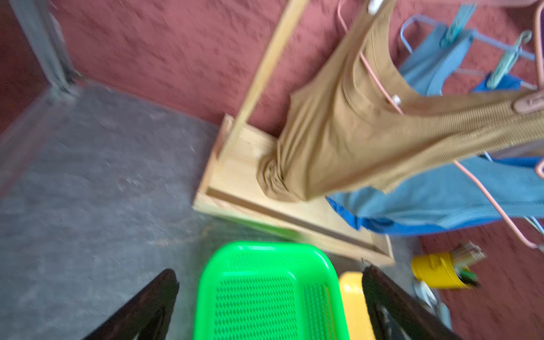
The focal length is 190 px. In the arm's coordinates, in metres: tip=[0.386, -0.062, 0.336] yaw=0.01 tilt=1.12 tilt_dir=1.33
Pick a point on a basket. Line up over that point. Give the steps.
Basket: at (265, 248)
Where the gripper would land: (187, 296)
Offset right in the picture ≈ 0.106 m
Offset up in the picture ≈ 0.067 m
Picture right, in the arm's axes = (cos(yaw), sin(yaw)) = (cos(0.01), sin(0.01)) = (1.000, 0.010)
Picture up, in the arm's axes = (-sin(yaw), cos(yaw)) = (-0.010, 1.000)
Move = offset right · picture right + offset up · picture up = 0.106 · (1.000, 0.010) + 0.067 · (-0.010, 1.000) = (0.105, 0.068) m
Target = tip + move = (0.386, -0.062) + (0.105, 0.068) = (0.491, 0.006) m
Distance to move = √(0.105² + 0.068²) = 0.125 m
Already lined up (within 0.02 m)? 0.125 ≥ 0.02, so no
